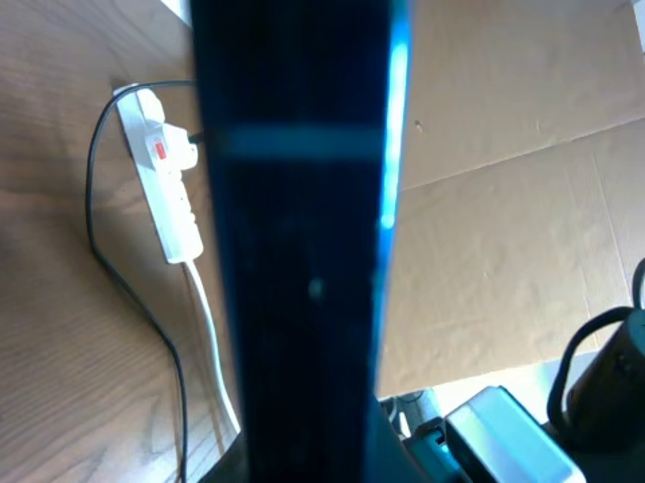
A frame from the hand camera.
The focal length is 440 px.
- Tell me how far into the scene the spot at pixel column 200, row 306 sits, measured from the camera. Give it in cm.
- Around 54.6 cm.
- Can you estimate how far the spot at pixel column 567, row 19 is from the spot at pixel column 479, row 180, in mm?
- Around 312 mm.
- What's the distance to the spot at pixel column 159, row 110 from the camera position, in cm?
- Around 49.4 cm.
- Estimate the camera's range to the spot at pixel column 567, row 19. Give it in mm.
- Around 752 mm.
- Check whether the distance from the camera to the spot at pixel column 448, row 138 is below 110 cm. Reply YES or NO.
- YES.
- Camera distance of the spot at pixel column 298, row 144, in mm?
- Around 51 mm.
